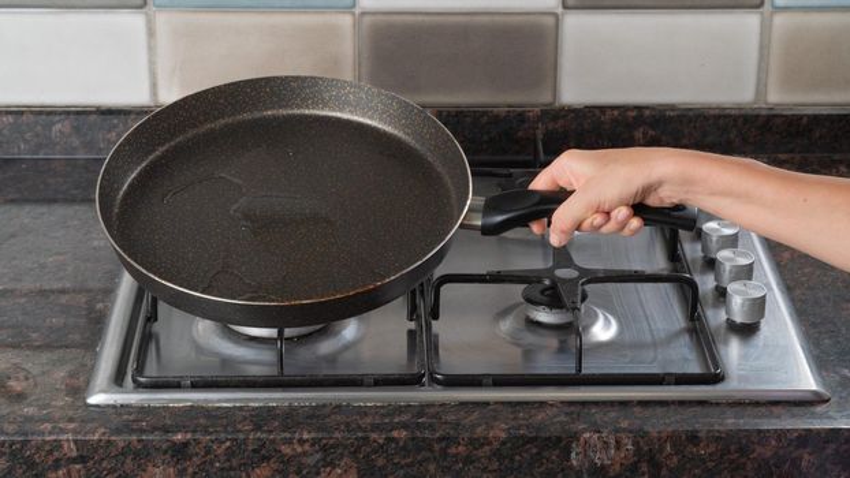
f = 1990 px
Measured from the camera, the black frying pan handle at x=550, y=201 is 1.55 m away.
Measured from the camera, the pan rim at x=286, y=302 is 1.47 m away.
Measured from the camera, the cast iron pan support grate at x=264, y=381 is 1.53 m away.
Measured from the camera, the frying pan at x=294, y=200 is 1.64 m away.
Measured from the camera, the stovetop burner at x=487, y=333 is 1.62 m away.
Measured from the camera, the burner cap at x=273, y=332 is 1.61 m away.
